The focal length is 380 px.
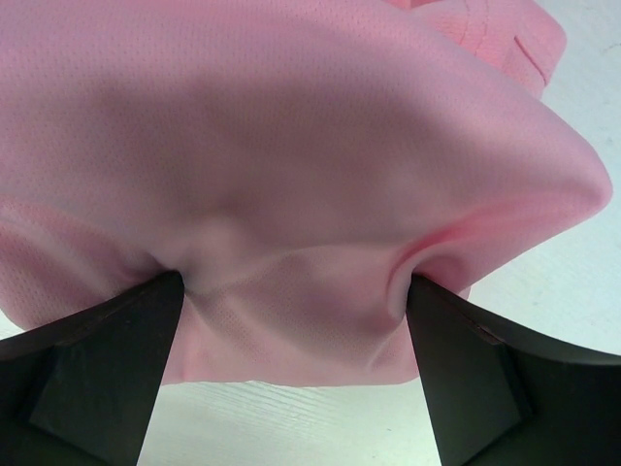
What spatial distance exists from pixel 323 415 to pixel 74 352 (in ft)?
0.545

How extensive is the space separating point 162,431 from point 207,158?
6.56 inches

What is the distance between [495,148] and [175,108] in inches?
3.49

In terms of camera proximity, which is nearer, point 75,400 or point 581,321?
point 75,400

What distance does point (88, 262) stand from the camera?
12.1 cm

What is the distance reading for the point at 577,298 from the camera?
20.2 centimetres

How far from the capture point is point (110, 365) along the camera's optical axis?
9.7 cm

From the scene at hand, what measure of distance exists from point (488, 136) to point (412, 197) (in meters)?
0.026

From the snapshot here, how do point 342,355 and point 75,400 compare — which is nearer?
point 75,400

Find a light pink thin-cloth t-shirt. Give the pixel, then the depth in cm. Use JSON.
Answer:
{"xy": [291, 147], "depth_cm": 10.9}

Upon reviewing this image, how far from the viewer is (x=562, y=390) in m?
0.058

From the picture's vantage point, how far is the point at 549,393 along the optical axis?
6.0cm

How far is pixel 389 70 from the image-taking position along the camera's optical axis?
0.098 metres

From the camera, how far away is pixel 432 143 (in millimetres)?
105

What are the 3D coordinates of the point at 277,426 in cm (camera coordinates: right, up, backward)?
(-1.6, -10.7, -21.5)

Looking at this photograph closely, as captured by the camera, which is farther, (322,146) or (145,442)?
(145,442)

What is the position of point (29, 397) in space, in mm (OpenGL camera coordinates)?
(-51, -29, -69)

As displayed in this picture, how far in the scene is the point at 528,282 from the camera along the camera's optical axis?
192mm
